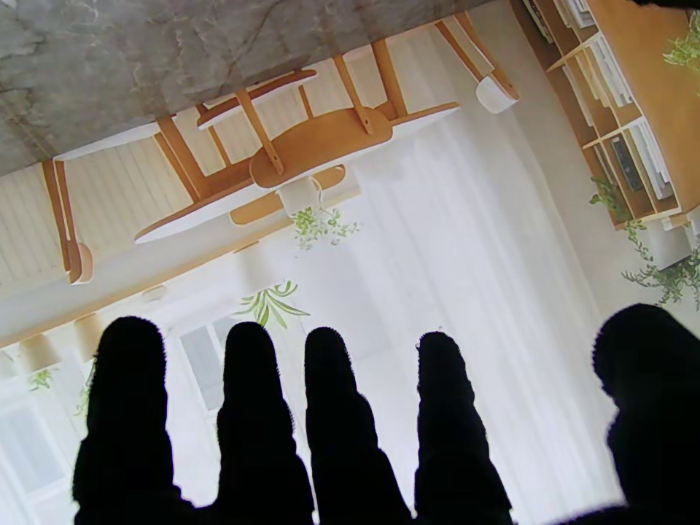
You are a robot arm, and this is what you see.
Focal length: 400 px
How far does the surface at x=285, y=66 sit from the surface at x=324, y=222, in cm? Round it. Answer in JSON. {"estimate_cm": 18}
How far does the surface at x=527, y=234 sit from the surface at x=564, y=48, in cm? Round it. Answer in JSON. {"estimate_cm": 26}
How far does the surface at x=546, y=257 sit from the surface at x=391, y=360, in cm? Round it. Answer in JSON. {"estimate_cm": 23}
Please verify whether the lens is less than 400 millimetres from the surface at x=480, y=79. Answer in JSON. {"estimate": false}
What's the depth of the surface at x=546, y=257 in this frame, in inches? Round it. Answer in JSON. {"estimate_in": 19}
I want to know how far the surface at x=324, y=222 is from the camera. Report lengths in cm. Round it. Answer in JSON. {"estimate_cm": 47}
